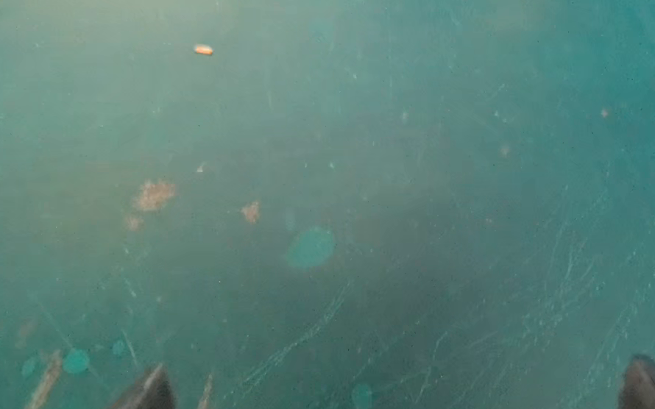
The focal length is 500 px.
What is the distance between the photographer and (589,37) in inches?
9.89

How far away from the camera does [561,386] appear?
0.601 ft

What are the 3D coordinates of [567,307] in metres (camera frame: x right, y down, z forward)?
(0.094, 0.037, 0.194)

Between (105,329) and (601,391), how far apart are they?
0.584ft

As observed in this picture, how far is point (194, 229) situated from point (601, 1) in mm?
250

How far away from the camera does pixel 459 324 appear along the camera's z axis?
0.19 metres

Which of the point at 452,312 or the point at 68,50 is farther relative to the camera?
the point at 68,50

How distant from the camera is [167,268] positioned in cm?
20.5

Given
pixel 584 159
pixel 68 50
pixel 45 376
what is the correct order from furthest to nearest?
pixel 68 50
pixel 584 159
pixel 45 376

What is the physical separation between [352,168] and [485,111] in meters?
0.07

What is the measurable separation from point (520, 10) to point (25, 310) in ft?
0.86

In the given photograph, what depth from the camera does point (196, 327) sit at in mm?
196

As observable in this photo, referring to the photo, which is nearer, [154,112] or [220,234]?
[220,234]

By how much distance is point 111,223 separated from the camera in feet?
0.70

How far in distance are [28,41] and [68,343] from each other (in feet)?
0.48

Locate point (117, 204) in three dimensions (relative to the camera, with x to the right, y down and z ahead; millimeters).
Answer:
(-84, -2, 216)

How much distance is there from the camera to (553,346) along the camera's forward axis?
7.43 inches

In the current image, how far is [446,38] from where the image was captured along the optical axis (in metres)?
0.25

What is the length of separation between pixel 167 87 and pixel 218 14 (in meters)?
0.05

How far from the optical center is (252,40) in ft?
0.83

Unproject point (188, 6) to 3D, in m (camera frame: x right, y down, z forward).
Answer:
(-0.074, -0.101, 0.263)

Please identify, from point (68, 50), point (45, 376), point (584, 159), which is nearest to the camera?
point (45, 376)

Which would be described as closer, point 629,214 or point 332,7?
point 629,214
